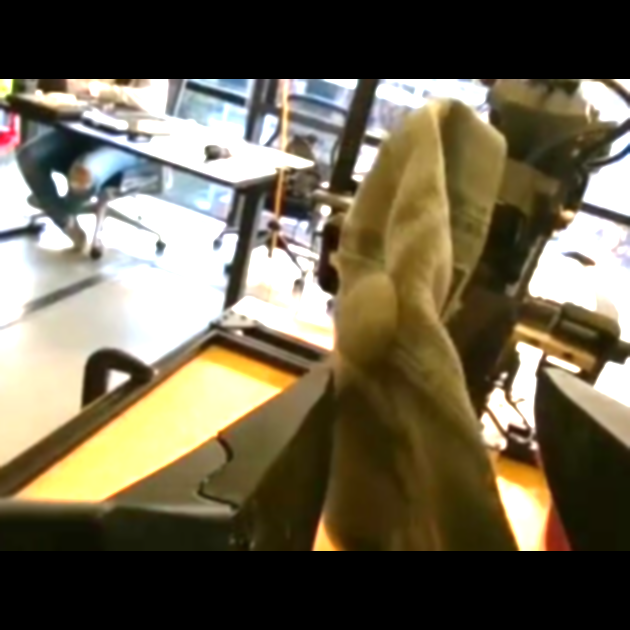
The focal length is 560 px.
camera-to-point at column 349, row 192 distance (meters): 1.25
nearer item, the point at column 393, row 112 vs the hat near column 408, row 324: hat near column 408, row 324
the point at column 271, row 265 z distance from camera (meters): 3.11
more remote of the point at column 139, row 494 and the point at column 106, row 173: point at column 106, row 173
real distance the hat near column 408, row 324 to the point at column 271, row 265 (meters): 3.03
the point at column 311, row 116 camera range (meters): 3.44
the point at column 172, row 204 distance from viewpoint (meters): 3.74
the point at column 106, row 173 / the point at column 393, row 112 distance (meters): 1.64
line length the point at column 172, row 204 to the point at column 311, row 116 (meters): 1.07
